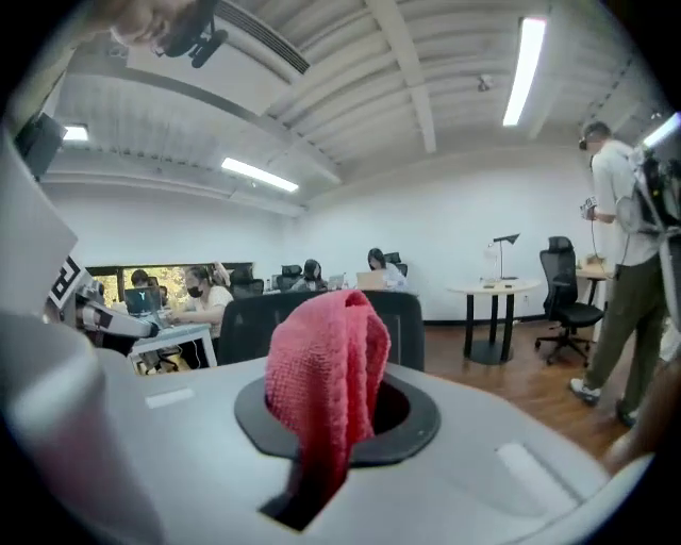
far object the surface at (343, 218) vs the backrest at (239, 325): surface at (343, 218)
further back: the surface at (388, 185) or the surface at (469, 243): surface at (388, 185)
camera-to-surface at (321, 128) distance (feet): 5.6
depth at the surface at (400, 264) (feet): 7.0
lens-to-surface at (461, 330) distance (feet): 6.0
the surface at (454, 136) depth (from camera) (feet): 5.6
